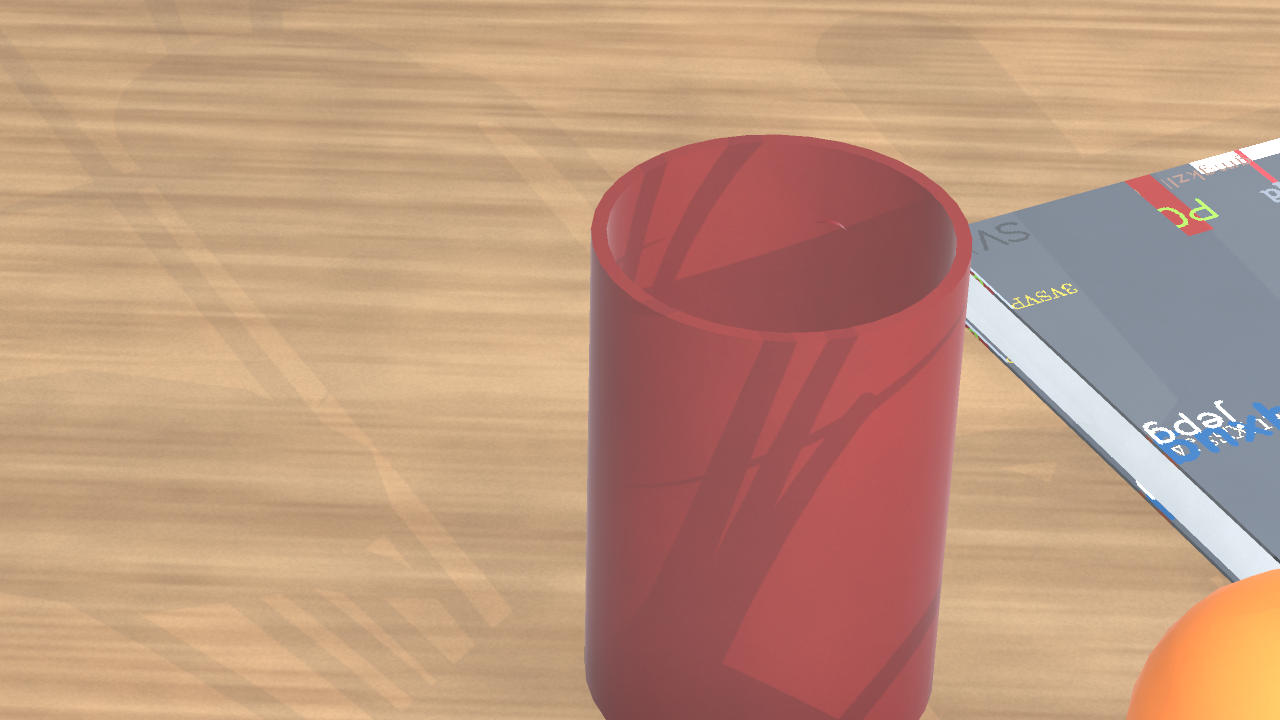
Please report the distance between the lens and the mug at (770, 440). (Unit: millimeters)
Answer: 639
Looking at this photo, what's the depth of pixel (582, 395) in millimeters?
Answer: 796
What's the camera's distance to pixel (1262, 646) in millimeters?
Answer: 624
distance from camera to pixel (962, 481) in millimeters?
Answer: 772
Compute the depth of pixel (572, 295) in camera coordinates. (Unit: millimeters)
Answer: 830
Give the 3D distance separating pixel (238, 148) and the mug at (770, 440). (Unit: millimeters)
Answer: 285
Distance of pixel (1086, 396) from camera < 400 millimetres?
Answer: no
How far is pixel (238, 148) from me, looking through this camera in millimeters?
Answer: 883
